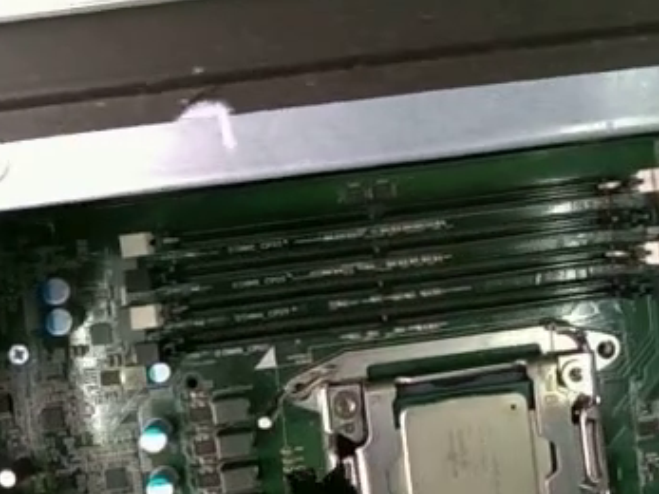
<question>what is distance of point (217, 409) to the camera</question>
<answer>21.9 centimetres</answer>
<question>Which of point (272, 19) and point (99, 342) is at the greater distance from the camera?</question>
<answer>point (99, 342)</answer>
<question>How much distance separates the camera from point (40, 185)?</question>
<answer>7.5 centimetres</answer>
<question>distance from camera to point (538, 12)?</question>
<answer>7.8 centimetres</answer>
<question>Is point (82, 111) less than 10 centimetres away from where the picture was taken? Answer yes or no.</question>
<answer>yes</answer>
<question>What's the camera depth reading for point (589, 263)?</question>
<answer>23.1 centimetres</answer>
